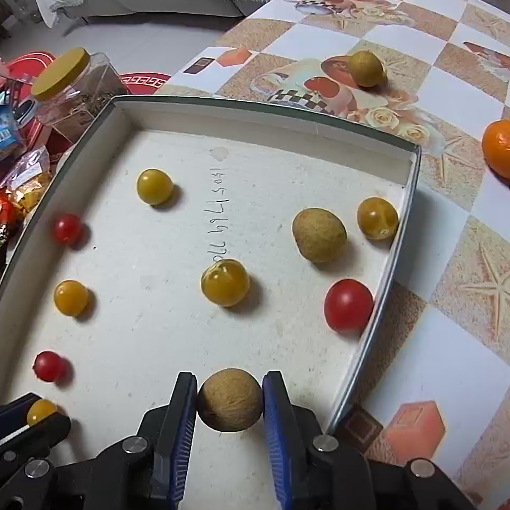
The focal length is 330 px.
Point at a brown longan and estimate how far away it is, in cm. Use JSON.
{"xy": [231, 400], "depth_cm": 11.1}
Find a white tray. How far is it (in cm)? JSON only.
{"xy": [387, 278], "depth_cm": 12.3}
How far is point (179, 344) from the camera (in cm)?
16.9
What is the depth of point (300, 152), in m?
0.178
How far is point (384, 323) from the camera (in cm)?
14.8
